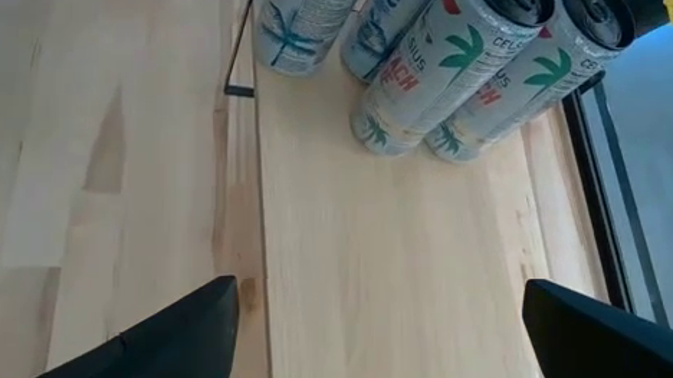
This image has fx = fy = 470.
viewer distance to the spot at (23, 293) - 0.370 m
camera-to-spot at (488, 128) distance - 0.335 m
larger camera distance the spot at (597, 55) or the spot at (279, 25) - the spot at (279, 25)
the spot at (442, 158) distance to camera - 0.385 m
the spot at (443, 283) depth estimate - 0.344 m
